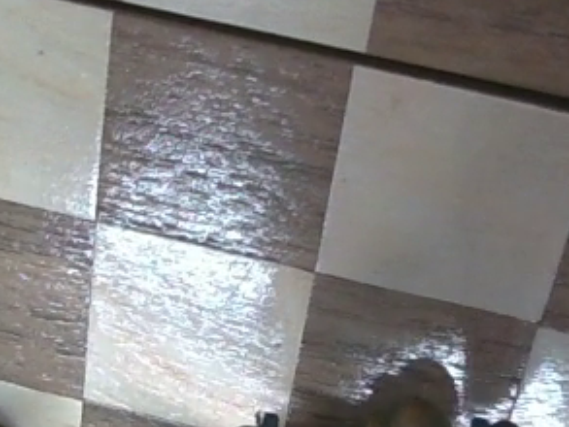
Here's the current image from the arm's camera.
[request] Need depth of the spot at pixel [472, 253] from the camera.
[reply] The camera depth at the spot at pixel [472, 253] is 97 mm.
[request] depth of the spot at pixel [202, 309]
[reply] In this image, the depth of the spot at pixel [202, 309] is roughly 108 mm.
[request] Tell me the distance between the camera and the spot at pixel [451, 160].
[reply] The distance from the camera to the spot at pixel [451, 160] is 93 mm.
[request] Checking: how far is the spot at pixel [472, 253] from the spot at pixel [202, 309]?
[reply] The real-world distance between the spot at pixel [472, 253] and the spot at pixel [202, 309] is approximately 38 mm.
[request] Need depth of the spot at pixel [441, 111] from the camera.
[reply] The spot at pixel [441, 111] sits 91 mm from the camera.
